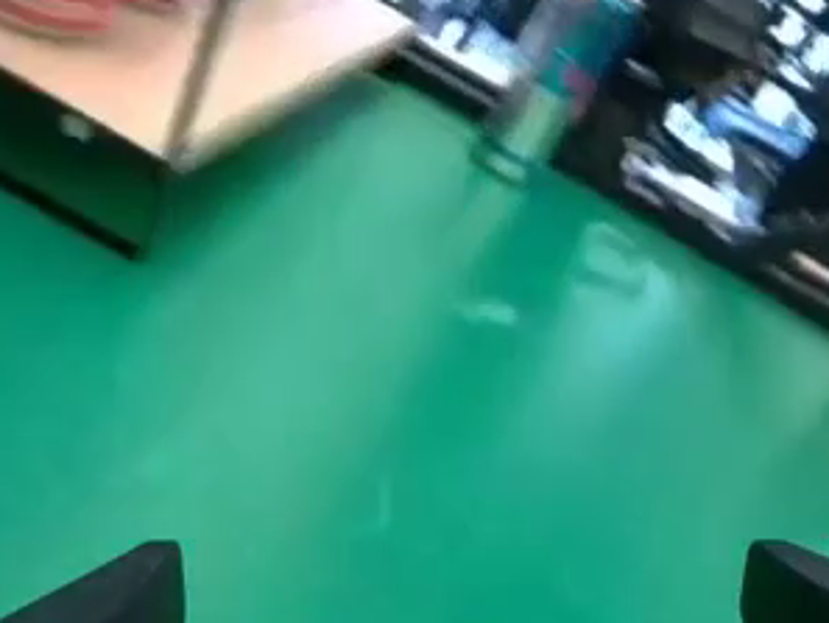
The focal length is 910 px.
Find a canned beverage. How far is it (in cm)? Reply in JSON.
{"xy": [581, 23], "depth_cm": 58.4}
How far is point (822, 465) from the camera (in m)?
0.517
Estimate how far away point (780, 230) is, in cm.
71.9
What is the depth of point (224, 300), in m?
0.368
